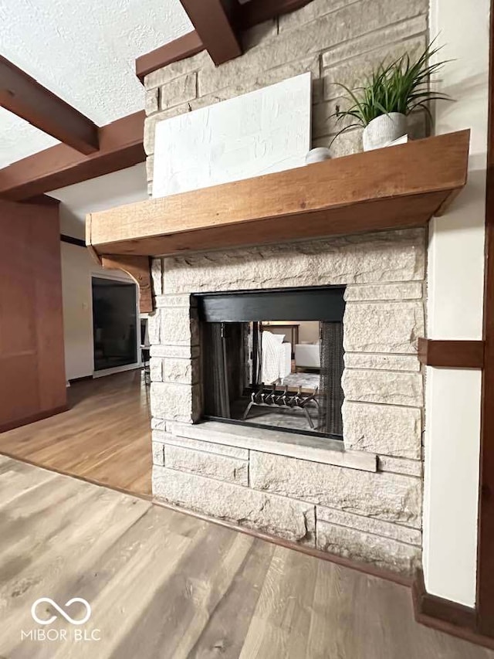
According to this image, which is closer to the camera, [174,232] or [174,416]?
[174,232]

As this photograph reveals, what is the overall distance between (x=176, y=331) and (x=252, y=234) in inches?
26.2

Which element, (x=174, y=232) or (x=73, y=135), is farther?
(x=73, y=135)

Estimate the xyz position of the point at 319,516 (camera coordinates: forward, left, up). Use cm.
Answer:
(122, -32, -82)

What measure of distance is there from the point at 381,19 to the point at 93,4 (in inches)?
46.8

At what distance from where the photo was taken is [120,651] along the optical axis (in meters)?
0.90

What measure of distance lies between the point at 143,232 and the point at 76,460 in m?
1.91

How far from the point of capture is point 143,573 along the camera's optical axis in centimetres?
117

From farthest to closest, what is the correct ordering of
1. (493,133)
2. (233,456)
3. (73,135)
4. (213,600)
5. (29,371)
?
(29,371), (73,135), (233,456), (213,600), (493,133)

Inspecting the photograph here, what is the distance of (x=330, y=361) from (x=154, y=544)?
3.93 ft

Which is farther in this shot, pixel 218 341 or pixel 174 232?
pixel 218 341

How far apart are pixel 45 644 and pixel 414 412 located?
1.50 m

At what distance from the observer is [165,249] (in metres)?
1.31

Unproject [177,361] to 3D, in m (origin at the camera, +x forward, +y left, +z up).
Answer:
(1.49, 0.37, -0.17)

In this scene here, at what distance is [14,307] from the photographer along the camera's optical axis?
2781mm

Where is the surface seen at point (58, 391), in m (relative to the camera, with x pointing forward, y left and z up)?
(3.18, 2.15, -0.70)

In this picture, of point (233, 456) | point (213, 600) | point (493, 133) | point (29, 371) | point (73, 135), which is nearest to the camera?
point (493, 133)

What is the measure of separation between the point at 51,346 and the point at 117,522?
2.40 metres

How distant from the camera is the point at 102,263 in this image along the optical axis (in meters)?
1.34

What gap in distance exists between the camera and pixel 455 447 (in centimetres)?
94

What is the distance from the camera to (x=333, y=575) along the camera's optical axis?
3.78ft

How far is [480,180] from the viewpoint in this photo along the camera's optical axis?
35.0 inches

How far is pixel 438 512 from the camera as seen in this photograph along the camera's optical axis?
972mm
